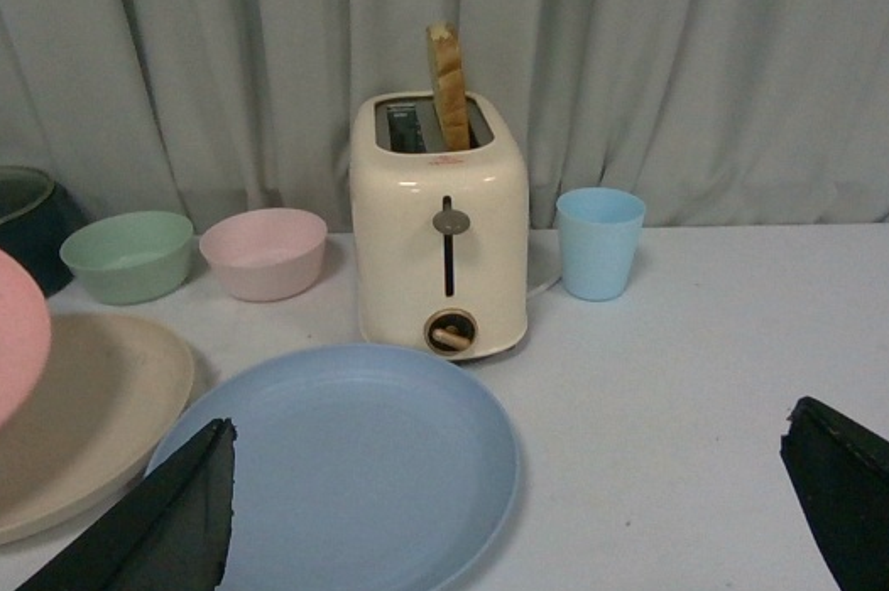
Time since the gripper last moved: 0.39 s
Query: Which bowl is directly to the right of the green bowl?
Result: The pink bowl
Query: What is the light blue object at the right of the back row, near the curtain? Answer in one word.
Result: Cup
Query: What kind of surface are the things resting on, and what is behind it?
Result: They are on a white tabletop with a grey curtain behind it.
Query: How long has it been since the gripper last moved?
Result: 0.39 s
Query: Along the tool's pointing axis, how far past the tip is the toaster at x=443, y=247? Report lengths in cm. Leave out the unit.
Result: 34
